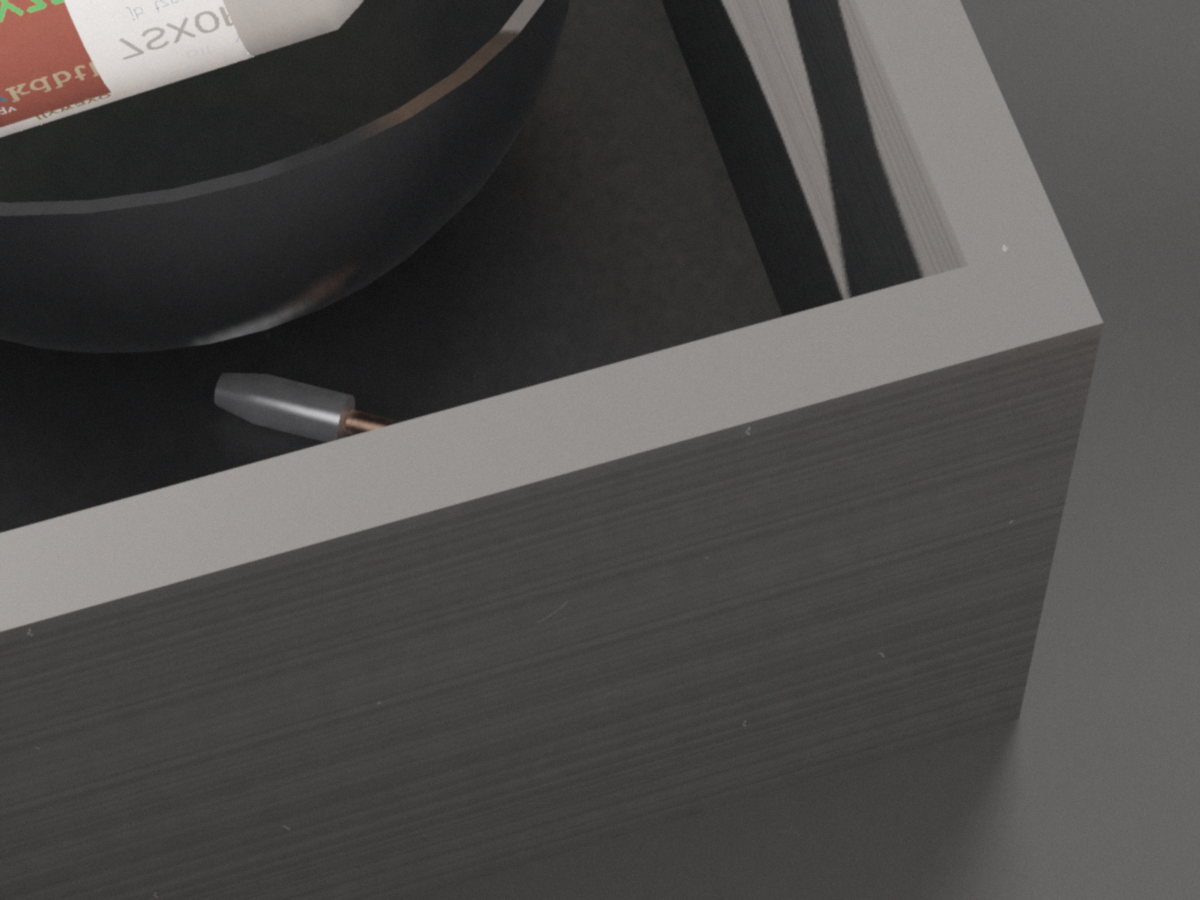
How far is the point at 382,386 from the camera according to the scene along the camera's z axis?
0.499 m

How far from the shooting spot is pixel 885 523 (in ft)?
1.295

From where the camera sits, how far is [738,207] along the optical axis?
51.3 cm

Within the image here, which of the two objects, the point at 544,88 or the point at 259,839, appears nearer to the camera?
the point at 259,839

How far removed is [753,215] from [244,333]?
0.095m

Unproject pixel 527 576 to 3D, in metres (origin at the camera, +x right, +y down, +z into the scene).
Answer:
(-0.009, 0.016, 0.377)

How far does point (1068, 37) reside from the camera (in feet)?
1.743

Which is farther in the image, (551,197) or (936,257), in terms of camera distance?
(551,197)

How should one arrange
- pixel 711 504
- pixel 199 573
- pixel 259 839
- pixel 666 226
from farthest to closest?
pixel 666 226
pixel 259 839
pixel 711 504
pixel 199 573

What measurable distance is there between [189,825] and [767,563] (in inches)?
3.47

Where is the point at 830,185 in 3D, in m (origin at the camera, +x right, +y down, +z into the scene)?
(0.033, -0.038, 0.436)

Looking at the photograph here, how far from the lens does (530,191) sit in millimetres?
516

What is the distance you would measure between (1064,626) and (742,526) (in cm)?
11.0

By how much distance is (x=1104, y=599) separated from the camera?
0.479 meters

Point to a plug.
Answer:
(294, 407)

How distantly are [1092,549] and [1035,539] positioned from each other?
0.073 metres

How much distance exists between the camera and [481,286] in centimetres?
50.8

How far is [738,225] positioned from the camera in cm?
51.1
